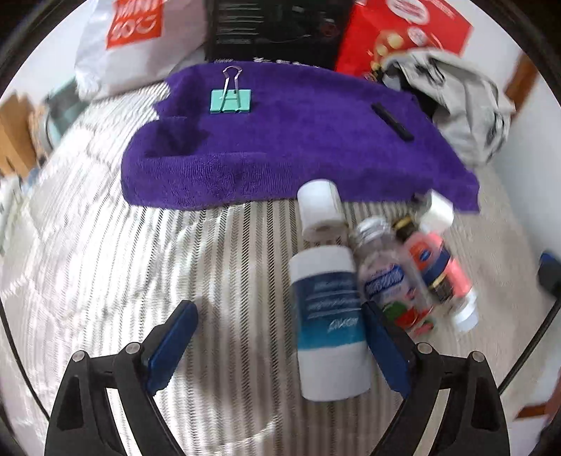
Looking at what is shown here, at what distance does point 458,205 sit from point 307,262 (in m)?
0.208

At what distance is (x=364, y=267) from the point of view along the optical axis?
0.125 meters

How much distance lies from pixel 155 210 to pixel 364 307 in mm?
149

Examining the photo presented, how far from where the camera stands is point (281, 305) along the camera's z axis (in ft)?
0.393

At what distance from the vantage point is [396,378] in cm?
5.9

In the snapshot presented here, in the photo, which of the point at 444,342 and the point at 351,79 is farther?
the point at 351,79

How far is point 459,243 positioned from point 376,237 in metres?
0.136

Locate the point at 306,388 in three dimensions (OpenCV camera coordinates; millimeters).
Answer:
(13, 78, 84)

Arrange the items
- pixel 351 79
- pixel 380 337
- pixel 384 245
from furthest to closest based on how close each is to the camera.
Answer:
pixel 351 79
pixel 384 245
pixel 380 337

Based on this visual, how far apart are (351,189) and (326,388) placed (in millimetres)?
130

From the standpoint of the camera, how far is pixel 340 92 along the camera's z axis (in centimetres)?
26.1

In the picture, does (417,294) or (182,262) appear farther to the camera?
(182,262)

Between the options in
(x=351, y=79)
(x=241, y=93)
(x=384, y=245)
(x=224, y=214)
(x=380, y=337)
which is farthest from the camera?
(x=351, y=79)

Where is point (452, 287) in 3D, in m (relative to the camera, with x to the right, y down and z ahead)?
(0.141, 0.045, 0.132)

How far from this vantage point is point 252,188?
0.462 ft

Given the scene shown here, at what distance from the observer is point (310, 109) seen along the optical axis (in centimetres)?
22.6

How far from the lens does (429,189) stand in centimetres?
16.1

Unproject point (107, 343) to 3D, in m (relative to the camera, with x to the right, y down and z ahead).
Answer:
(-0.109, 0.070, 0.088)

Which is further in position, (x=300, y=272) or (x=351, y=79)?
(x=351, y=79)

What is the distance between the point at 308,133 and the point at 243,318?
6.84 inches

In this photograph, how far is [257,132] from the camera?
188 millimetres

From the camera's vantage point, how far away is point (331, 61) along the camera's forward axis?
28.0 centimetres

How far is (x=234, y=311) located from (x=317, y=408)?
7.5 centimetres
